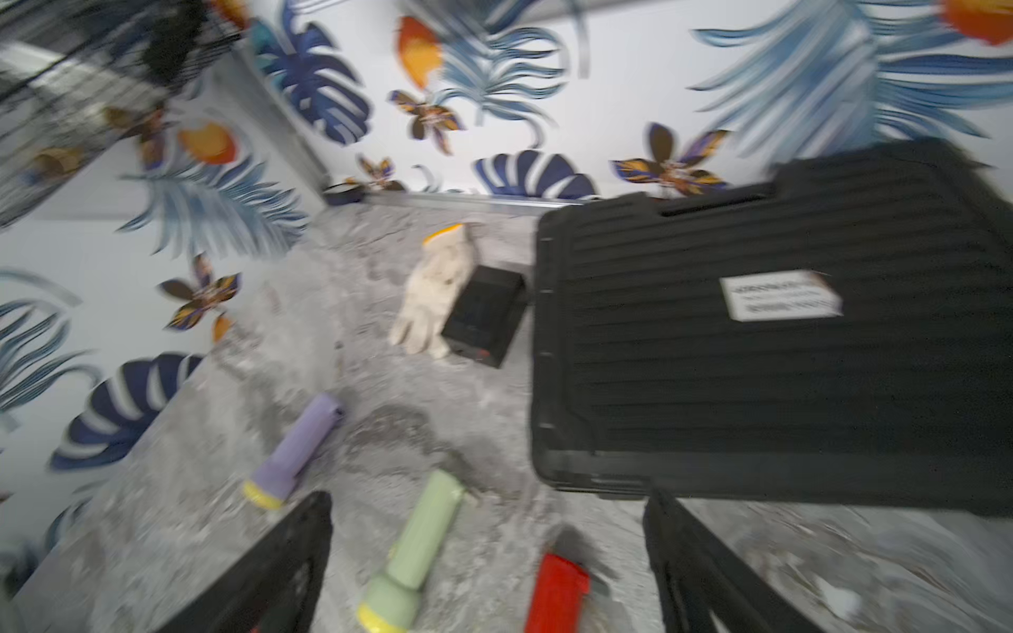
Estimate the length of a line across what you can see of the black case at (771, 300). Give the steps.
True size ≈ 26.7 cm
Opposite edges: (771, 180), (771, 500)
Size in pixels = 500 − 180 = 320 px
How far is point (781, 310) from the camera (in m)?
0.271
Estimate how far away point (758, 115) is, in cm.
36.3
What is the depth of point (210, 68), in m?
0.598
